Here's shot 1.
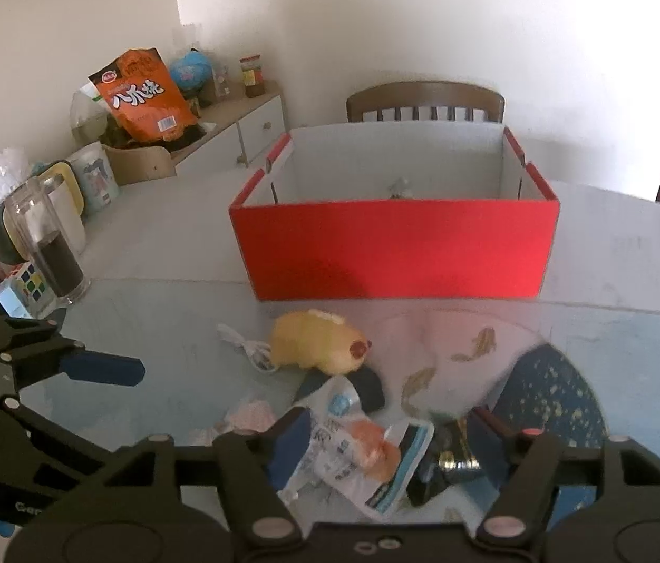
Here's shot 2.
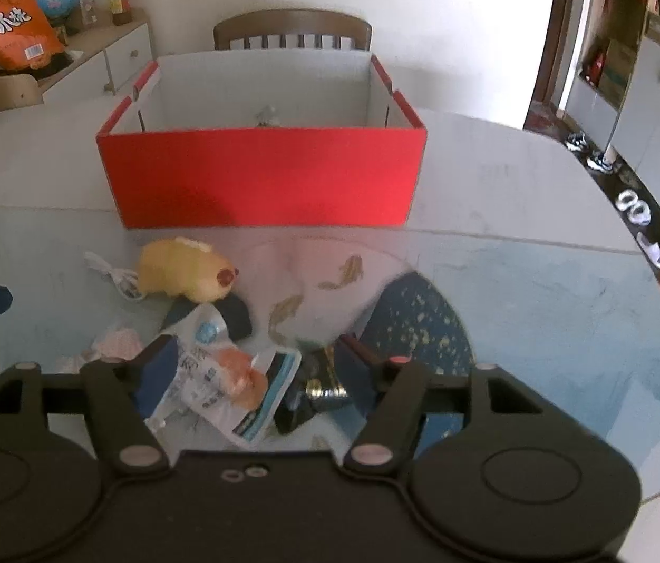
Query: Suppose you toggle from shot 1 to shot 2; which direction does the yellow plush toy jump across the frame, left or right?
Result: Left.
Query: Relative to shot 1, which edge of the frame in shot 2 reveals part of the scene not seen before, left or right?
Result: Right.
